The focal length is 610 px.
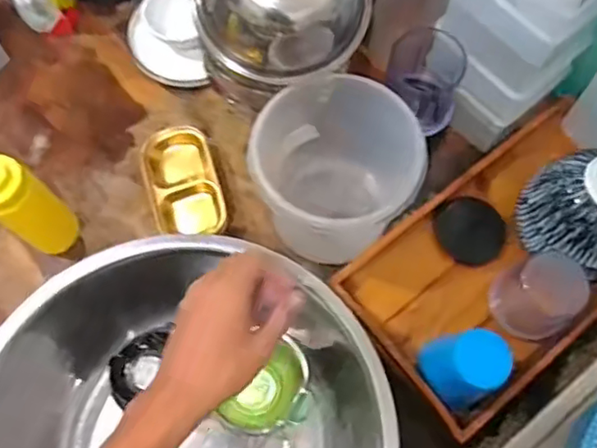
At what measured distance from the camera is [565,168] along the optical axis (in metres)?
0.671

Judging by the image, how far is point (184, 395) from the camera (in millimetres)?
442

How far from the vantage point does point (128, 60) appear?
852 millimetres

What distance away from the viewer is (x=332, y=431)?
65.0 cm

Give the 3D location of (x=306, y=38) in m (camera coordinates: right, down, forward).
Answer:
(0.008, -0.185, 0.610)

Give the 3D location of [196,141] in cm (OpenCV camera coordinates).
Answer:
(-12.6, -10.2, 75.7)

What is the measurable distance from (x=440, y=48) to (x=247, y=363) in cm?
44.1

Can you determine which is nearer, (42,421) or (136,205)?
(42,421)

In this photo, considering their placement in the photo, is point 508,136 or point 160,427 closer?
point 160,427

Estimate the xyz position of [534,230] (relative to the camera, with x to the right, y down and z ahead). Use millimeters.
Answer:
(271, 8, 695)

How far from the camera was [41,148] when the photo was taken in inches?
31.38

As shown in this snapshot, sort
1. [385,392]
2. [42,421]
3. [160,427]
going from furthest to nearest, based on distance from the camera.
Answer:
1. [42,421]
2. [385,392]
3. [160,427]

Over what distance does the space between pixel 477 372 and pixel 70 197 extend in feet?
1.731

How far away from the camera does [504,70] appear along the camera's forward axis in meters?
0.636

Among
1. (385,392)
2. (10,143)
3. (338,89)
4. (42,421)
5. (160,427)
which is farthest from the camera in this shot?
(10,143)

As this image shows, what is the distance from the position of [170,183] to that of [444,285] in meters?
0.356

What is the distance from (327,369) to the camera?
2.212 feet

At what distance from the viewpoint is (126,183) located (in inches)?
30.69

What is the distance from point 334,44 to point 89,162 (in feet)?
1.203

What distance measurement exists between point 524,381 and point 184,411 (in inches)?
15.71

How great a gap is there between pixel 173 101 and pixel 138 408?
0.500 meters

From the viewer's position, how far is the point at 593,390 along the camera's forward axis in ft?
2.032

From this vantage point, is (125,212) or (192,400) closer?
(192,400)
